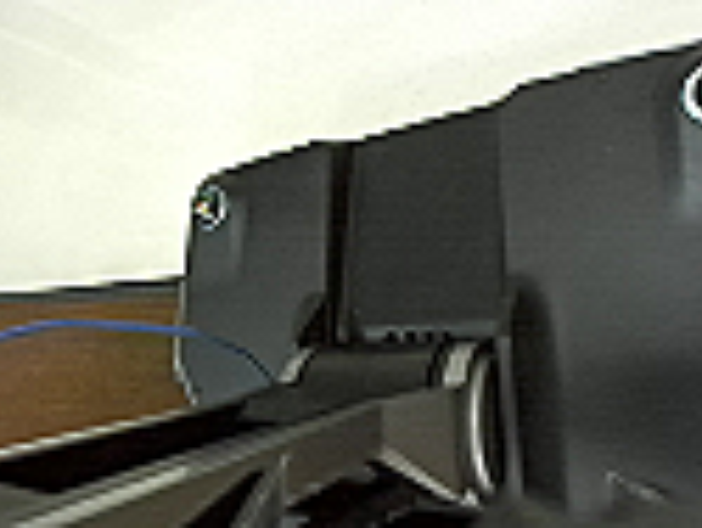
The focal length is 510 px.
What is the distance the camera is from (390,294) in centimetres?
52.4

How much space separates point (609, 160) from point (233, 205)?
1.377 feet

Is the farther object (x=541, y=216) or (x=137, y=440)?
(x=541, y=216)

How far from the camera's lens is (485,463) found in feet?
1.140

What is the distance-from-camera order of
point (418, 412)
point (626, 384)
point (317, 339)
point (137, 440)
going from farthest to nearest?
point (317, 339) → point (626, 384) → point (418, 412) → point (137, 440)

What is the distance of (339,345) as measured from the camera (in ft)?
1.436

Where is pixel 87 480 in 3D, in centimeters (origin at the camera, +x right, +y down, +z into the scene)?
(-11.7, 9.6, 22.9)

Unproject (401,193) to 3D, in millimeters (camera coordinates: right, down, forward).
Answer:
(56, -77, 553)

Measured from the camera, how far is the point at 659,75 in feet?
1.301

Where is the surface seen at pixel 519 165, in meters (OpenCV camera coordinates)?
(0.149, -0.087, 0.442)

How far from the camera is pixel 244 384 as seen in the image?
1.884ft

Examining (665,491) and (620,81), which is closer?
(665,491)

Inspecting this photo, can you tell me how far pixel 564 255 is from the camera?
0.409 m

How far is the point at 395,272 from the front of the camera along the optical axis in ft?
1.731

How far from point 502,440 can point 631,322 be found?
0.439ft

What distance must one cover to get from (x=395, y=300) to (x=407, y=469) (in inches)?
8.96

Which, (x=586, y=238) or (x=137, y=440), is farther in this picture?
(x=586, y=238)

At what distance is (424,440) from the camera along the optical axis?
0.321 m

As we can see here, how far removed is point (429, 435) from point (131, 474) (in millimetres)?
194

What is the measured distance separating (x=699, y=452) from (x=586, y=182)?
217 mm

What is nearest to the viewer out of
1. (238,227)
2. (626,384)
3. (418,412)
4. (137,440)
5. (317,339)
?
(137,440)

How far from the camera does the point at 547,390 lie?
0.394 metres

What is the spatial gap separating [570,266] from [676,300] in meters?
0.079
